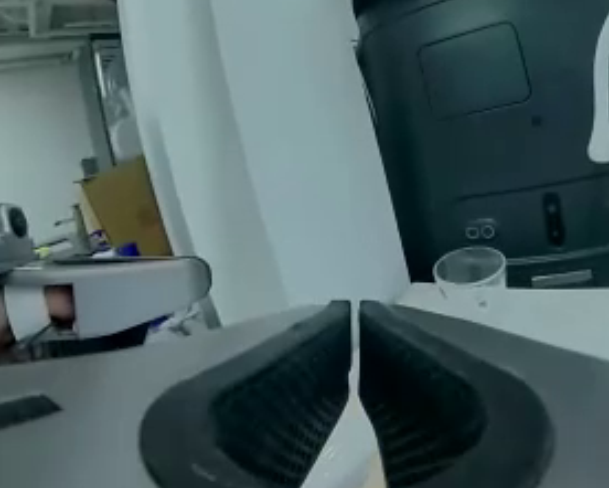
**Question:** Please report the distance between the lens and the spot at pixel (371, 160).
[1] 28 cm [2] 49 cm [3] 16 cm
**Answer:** 2

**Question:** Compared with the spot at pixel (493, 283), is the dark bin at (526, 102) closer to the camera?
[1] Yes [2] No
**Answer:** 2

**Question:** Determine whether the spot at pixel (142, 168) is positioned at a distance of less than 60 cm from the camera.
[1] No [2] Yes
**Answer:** 1

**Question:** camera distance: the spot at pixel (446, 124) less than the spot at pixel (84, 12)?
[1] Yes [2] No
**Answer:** 1

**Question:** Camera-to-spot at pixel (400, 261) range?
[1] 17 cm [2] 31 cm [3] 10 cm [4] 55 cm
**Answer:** 4

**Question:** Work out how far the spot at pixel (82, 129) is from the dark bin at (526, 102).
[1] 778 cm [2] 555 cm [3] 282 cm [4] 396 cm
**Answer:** 4

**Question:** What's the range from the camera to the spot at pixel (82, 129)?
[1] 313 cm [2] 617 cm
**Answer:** 1

